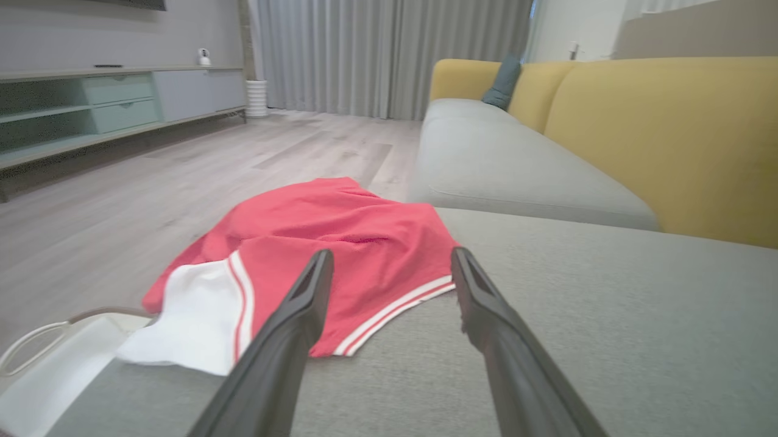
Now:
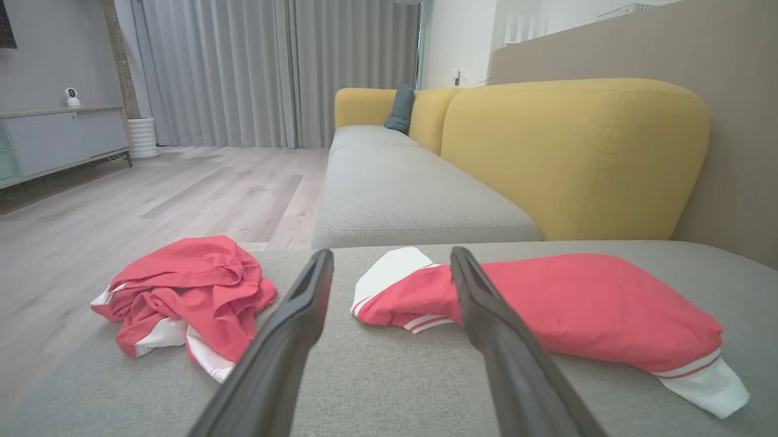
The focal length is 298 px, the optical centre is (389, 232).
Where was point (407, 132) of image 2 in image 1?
[506, 108]
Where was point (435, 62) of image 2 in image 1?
[549, 34]
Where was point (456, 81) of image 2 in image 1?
[572, 54]
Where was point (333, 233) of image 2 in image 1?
[432, 195]
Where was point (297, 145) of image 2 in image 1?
[388, 116]
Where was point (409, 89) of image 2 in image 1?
[516, 62]
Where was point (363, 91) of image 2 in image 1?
[464, 63]
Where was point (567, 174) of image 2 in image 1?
[707, 164]
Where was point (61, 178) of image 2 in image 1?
[191, 128]
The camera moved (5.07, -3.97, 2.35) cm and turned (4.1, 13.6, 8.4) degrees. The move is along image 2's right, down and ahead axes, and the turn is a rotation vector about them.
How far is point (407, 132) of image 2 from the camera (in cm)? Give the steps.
Match in image 1: (506, 108)
Lens distortion: small
With the camera's turn undone = (506, 108) rotated by (-4.1, -13.6, -8.4) degrees = (412, 129)
Shift in x = 412 - 407 = 5 px, too small to triangulate
Estimated depth: about 243.7 cm
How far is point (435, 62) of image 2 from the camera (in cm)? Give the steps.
Match in image 1: (549, 34)
Lens distortion: small
With the camera's turn undone = (549, 34) rotated by (-4.1, -13.6, -8.4) degrees = (438, 63)
Shift in x = 438 - 435 = 3 px, too small to triangulate
Estimated depth: about 279.4 cm
